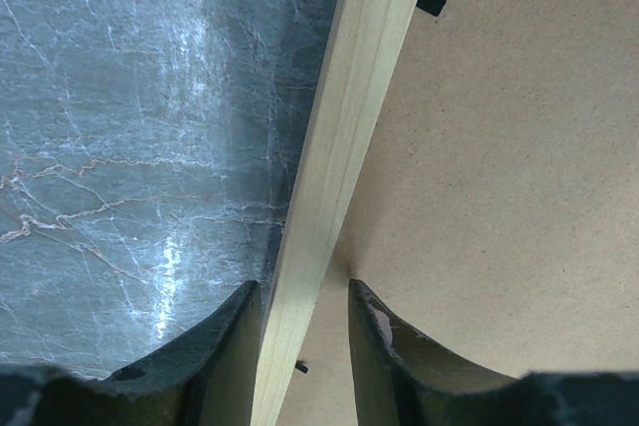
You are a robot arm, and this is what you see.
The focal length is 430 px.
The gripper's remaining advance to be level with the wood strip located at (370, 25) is 1.8 centimeters.
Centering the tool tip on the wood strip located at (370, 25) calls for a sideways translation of 1.6 centimeters to the right.
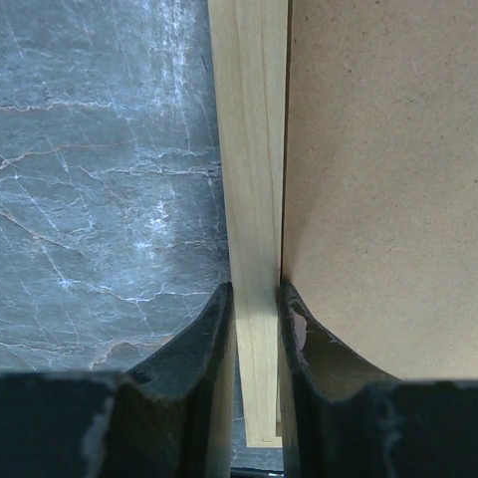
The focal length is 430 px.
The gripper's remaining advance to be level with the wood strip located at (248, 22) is 1.3 centimeters.
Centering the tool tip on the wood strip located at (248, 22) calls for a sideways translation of 0.1 centimeters to the left.
